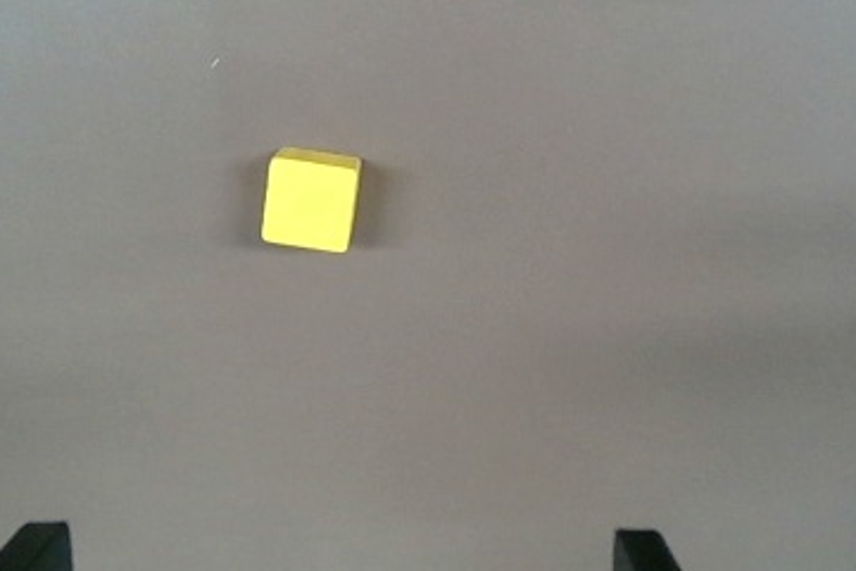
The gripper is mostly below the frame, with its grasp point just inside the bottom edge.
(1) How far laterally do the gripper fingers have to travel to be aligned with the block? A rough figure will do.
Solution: Left 4 cm
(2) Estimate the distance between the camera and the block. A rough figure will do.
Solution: 53 cm
